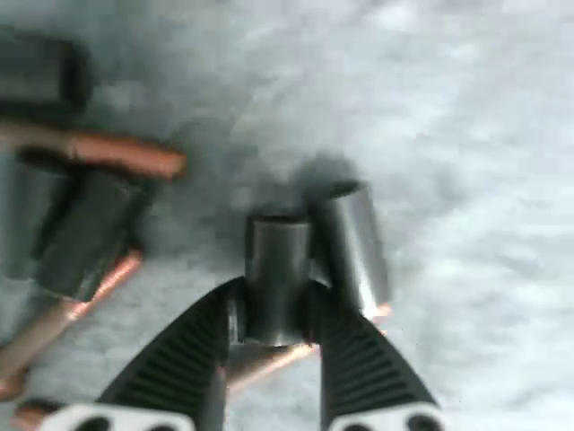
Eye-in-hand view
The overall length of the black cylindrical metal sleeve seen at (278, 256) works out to four centimetres.
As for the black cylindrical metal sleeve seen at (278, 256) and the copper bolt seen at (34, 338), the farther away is the copper bolt.
